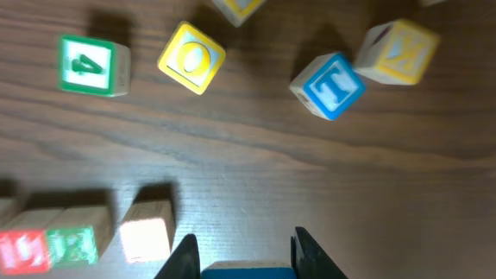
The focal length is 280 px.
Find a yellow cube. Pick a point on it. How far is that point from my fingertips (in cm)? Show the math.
Where the fingertips would meet: pixel (238, 257), depth ~ 9.5 cm
Yellow cube: pixel (399, 47), depth ~ 16.8 cm
Ahead = object depth - fingertip depth = 16.8 - 9.5 = 7.3 cm
Right of the fingertips ~ 9.8 cm
Down from the fingertips ~ -10.0 cm
Straight-line distance = sqrt(ahead**2 + right**2 + down**2) = sqrt(7.3**2 + 9.8**2 + (-10.0)**2) = 15.8 cm
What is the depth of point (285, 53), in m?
0.19
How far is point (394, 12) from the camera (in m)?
0.19
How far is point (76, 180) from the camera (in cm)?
20.2
